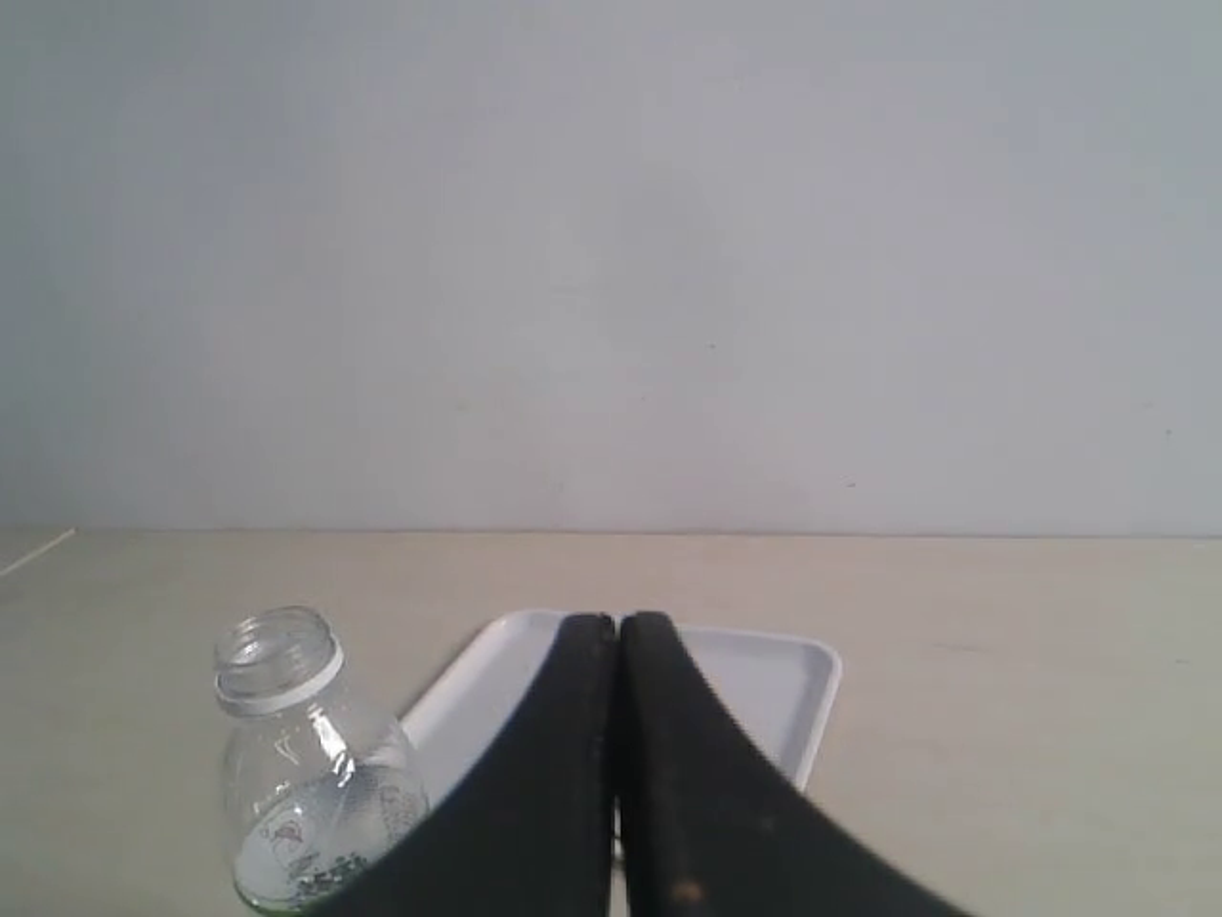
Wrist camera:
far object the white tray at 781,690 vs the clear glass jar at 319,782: The white tray.
